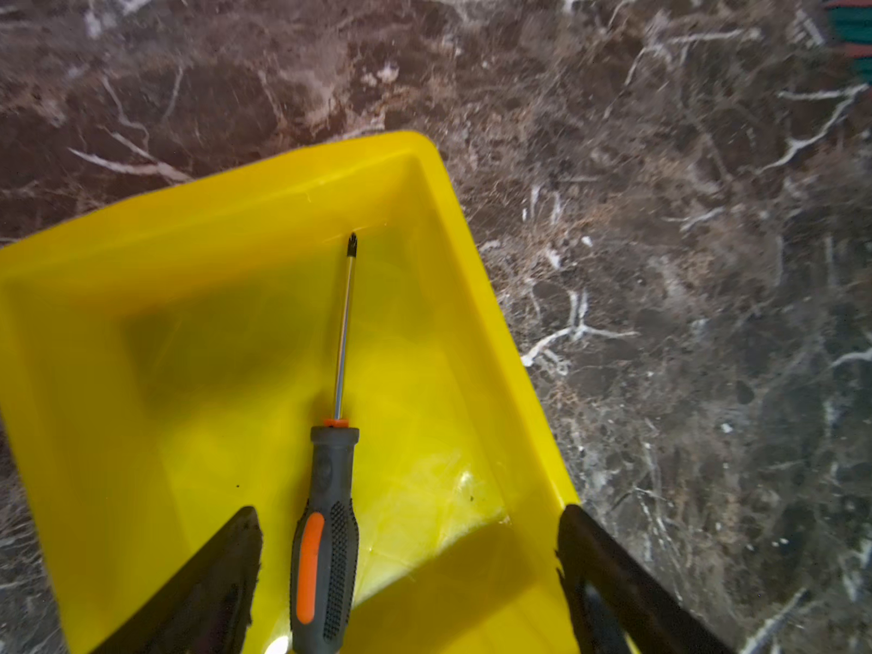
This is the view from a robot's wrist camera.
How far off is the screwdriver located at 325,546 from the hand's fingertips?
About 8.1 centimetres
